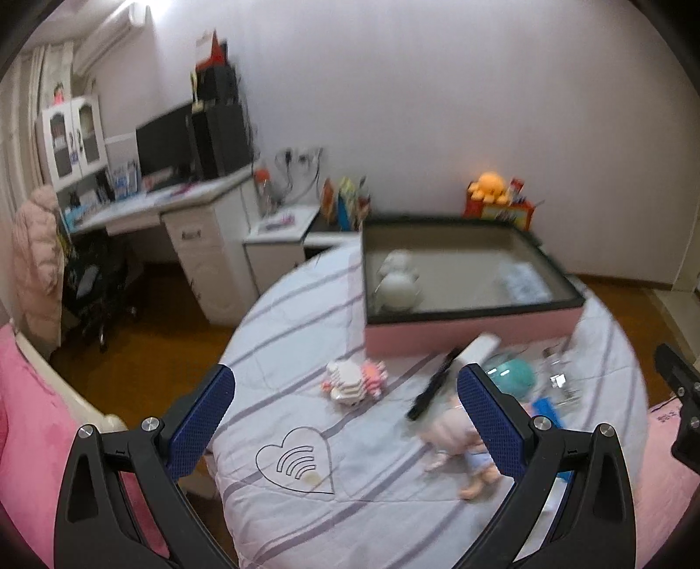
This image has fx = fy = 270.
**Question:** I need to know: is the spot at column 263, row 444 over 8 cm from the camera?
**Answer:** yes

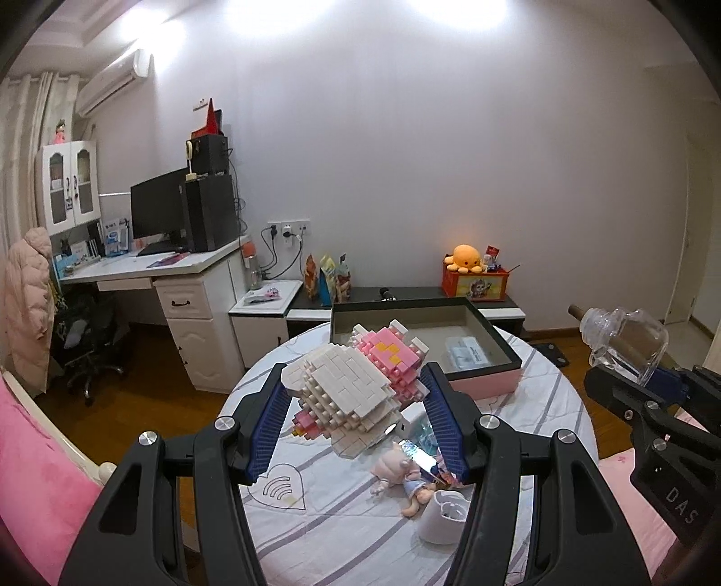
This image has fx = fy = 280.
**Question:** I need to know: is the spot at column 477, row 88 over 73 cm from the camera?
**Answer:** yes

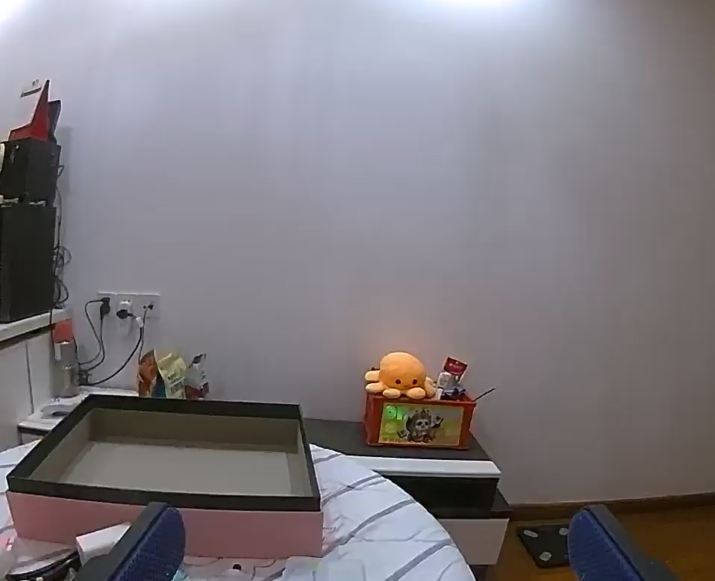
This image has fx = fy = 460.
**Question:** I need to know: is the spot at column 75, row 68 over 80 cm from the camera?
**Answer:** yes

